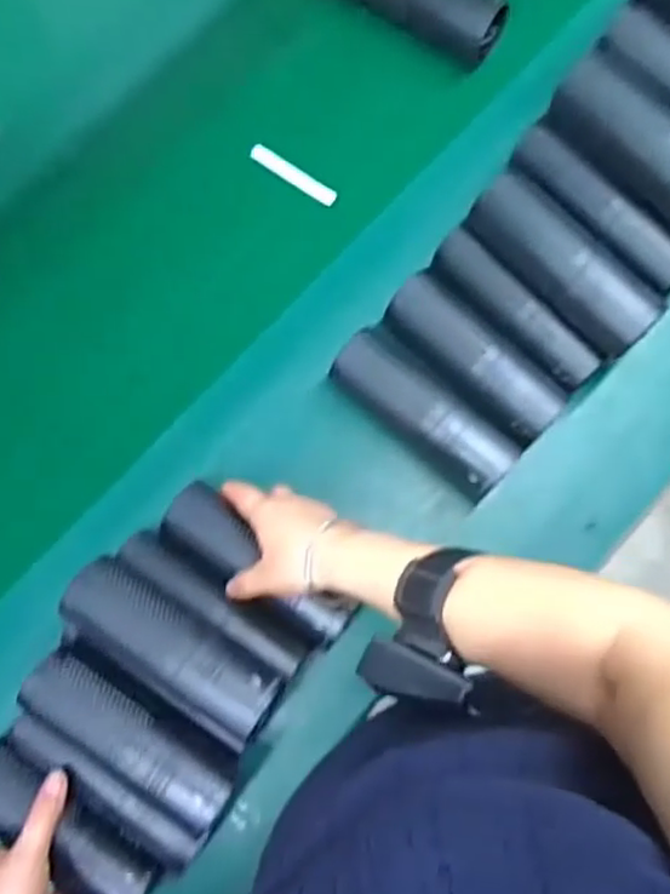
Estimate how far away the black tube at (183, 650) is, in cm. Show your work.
Edge pixels: (71, 582), (264, 723)
True span ≈ 17.0 cm
Span in the image = √((264 - 71)² + (723 - 582)²) = 239 px
Focal length ≈ 770 px
Distance = focal length × true span / span in the image = 770 × 17.0 / 239 = 54.8 cm
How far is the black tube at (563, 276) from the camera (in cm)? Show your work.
Edge pixels: (485, 191), (640, 336)
True span ≈ 16.1 cm
Span in the image = √((640 - 485)² + (336 - 191)²) = 212 px
Distance = focal length × true span / span in the image = 770 × 16.1 / 212 = 58.5 cm
